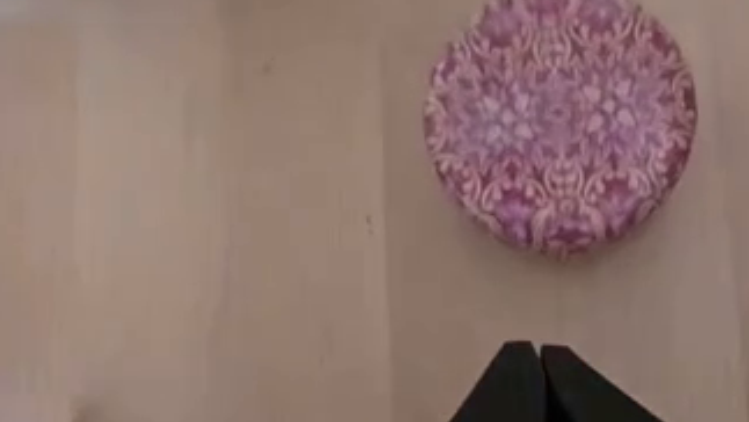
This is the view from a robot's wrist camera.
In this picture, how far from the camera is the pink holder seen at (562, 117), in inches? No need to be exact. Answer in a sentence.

The depth of the pink holder seen at (562, 117) is 7 inches.

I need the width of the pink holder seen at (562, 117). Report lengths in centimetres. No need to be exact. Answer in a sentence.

A gripper closing on the pink holder seen at (562, 117) needs an opening of about 6 centimetres.

